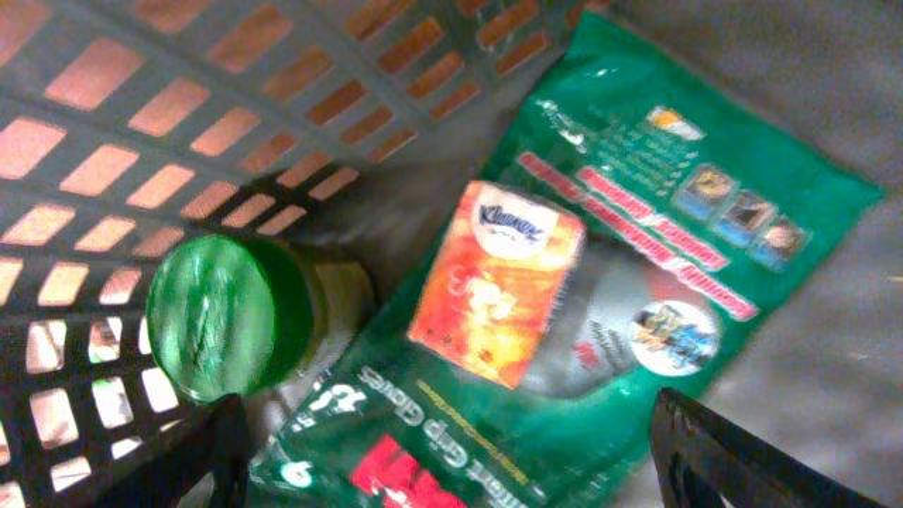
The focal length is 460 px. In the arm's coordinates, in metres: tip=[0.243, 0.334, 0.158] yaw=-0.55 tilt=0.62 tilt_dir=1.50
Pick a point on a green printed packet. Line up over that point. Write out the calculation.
Green printed packet: at (682, 178)
Where the gripper would land: (527, 356)
Error right in the picture ≈ 0.064 m
Error up in the picture ≈ 0.074 m
Picture right, in the arm's axes = (cos(yaw), sin(yaw)) = (cos(-0.55), sin(-0.55)) = (0.853, -0.523)
Picture up, in the arm's axes = (-sin(yaw), cos(yaw)) = (0.523, 0.853)
Move = error right × picture right + error up × picture up = 0.064 × (0.853, -0.523) + 0.074 × (0.523, 0.853) = (0.093, 0.030) m
Goal = tip + move = (0.243, 0.334) + (0.093, 0.030) = (0.336, 0.364) m
Length of the move = √(0.093² + 0.030²) = 0.098 m
Lined up to begin with (within 0.02 m)? 0.098 ≥ 0.02, so no
